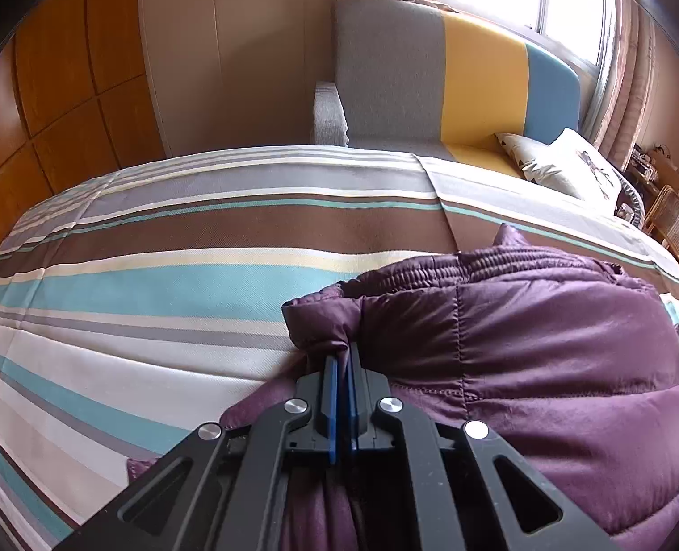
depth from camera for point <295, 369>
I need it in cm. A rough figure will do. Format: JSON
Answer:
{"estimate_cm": 13}
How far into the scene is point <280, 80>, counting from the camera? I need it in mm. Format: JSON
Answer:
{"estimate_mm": 953}
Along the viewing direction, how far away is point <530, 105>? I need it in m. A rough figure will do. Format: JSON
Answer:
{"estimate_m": 0.73}
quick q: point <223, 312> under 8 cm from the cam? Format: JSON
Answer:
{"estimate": false}
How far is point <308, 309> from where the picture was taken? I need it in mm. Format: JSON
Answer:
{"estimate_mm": 120}
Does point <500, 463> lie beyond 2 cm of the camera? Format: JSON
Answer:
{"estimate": true}
